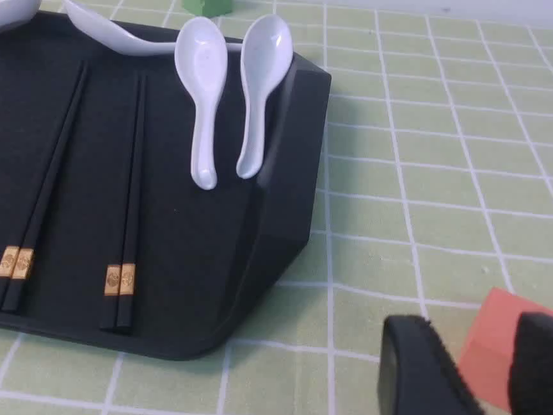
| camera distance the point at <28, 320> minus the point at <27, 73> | -0.170 meters |
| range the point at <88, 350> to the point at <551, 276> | 0.245 meters |
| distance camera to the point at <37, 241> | 0.304 meters |
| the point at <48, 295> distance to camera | 0.278 meters |
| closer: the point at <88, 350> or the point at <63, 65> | the point at <88, 350> |
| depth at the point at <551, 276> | 0.326 meters |
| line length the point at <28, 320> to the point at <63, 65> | 0.250 meters |
